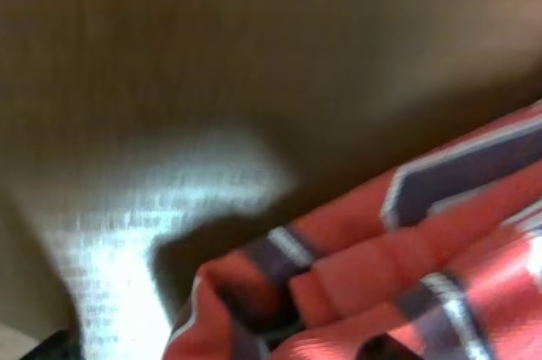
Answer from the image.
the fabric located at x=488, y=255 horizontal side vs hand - Right
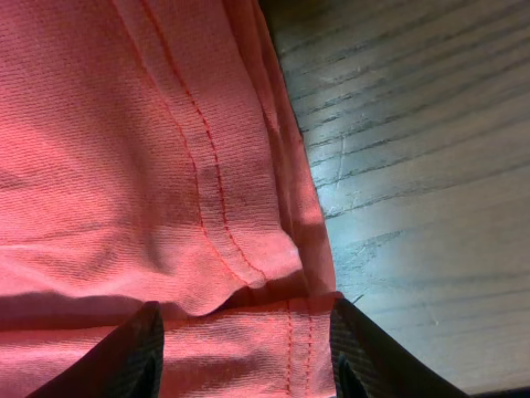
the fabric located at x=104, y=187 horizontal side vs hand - Left
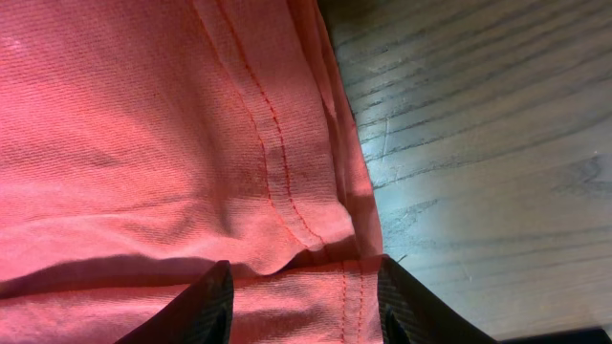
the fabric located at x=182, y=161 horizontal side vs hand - Left
